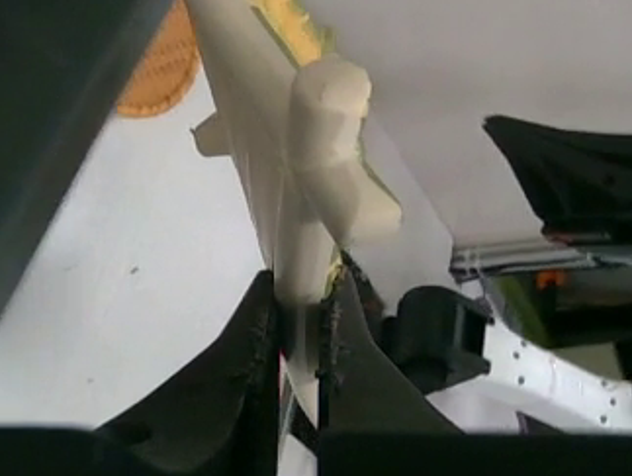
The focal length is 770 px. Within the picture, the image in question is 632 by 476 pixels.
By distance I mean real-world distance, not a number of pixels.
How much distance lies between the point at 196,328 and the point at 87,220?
5.05 inches

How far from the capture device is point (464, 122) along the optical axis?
0.86m

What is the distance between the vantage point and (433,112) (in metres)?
0.86

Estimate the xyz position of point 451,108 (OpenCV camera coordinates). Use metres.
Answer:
(0.151, -0.144, 0.848)

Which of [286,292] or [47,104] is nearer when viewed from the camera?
[286,292]

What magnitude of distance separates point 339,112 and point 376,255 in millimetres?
765

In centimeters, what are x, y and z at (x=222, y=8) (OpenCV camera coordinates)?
(-1.3, -3.2, 10.6)

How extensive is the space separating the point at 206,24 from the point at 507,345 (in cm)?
61.0

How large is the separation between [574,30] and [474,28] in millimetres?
95

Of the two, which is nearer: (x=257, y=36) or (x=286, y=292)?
(x=257, y=36)

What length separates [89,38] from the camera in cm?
35.9

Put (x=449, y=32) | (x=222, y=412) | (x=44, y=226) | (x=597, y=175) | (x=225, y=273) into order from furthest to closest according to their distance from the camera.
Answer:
(x=449, y=32) > (x=225, y=273) > (x=597, y=175) > (x=44, y=226) > (x=222, y=412)

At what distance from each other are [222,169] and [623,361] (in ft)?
13.32

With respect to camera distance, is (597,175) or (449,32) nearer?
(597,175)

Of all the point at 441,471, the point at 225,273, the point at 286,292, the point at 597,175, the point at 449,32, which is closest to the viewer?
the point at 441,471

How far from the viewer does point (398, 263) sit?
2.980 feet

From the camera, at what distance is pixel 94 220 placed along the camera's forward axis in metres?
0.52

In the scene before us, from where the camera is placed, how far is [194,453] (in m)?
0.04

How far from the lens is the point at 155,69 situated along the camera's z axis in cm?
56.5

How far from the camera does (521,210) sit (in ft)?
3.21

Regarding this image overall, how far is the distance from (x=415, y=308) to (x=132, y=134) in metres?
0.28

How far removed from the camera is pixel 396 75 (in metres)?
0.82

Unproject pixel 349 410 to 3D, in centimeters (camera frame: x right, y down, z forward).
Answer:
(0.4, 1.8, 8.2)
